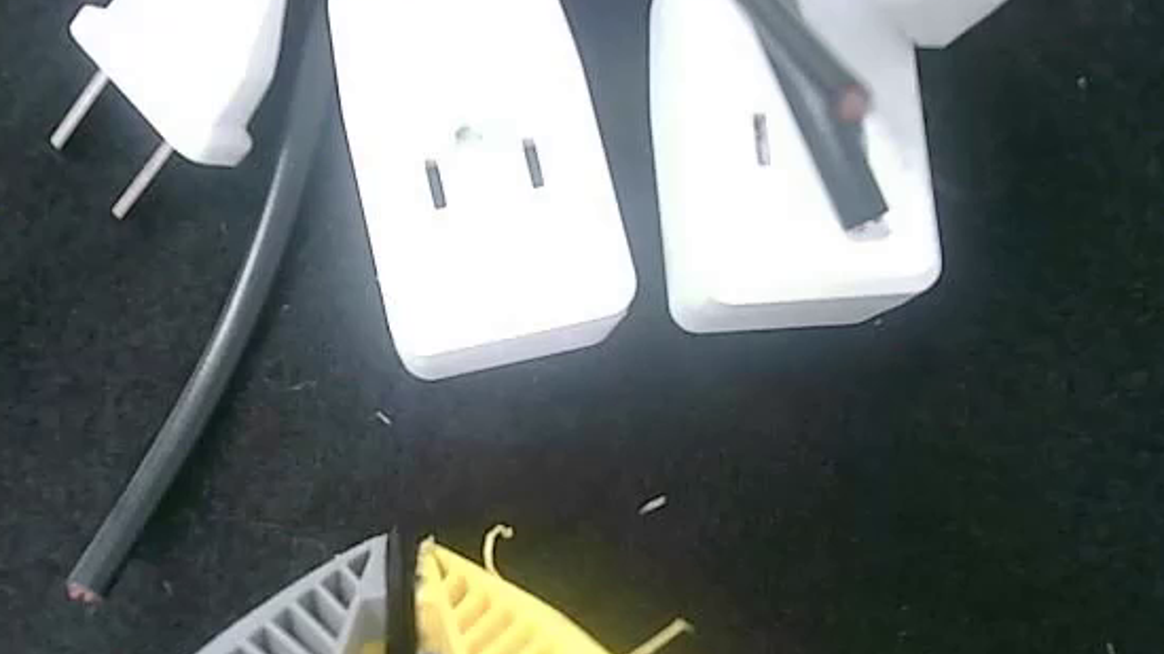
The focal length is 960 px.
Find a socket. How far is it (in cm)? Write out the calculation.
Position in the image: (475, 187)
Opposite edges: (356, 176), (595, 120)
Apparent size = sqrt((595 - 356)**2 + (176 - 120)**2) = 245 px
True size ~ 3.1 cm
Depth = focal length * true size / apparent size = 960 * 3.1 / 245 = 12.1 cm
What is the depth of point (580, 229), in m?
0.118
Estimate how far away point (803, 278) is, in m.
0.118
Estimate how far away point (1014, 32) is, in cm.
14.1
